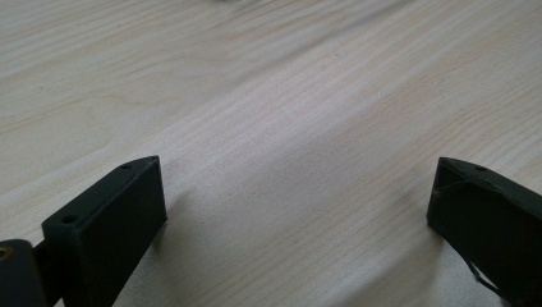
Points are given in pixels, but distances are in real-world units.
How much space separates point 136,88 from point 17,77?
0.06 m

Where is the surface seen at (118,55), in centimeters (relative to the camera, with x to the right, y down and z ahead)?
(-7.3, -4.7, 13.3)

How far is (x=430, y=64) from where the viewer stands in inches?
5.08

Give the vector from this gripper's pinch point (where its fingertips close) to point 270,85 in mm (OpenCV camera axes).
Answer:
(-10, -37, 12)

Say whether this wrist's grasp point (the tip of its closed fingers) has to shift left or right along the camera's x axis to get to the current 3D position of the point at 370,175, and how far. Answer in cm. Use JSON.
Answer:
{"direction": "right", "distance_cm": 2.8}

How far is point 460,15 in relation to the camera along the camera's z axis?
143 mm

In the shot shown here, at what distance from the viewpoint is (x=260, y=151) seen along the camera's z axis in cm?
11.0

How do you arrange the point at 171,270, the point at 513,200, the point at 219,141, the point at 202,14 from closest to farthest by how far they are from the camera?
1. the point at 513,200
2. the point at 171,270
3. the point at 219,141
4. the point at 202,14

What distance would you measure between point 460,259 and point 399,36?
104 mm

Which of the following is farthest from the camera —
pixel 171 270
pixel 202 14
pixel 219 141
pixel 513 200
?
pixel 202 14

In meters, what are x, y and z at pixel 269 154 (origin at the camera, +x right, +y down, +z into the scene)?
(0.000, 0.000, 0.109)

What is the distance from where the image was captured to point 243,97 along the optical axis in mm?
121

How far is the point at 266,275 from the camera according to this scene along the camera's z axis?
91 mm

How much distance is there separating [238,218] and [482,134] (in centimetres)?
10.4

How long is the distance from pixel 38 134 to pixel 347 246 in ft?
0.43

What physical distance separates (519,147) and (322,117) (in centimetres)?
7.9

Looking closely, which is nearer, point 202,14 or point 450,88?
point 450,88

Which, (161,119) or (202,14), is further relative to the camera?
(202,14)

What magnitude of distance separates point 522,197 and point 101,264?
3.80 inches

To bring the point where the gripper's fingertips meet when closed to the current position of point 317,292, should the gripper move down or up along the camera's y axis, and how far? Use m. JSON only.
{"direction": "down", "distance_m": 0.038}

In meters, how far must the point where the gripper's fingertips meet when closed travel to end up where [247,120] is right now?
0.03

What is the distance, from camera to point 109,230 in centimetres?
6.3

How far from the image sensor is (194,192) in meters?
0.10

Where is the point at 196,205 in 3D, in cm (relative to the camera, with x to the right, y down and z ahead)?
(-2.7, 1.9, 10.1)

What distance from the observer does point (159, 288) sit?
0.293 ft

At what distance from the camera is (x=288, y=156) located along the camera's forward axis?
109mm

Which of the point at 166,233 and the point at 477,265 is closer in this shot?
the point at 477,265
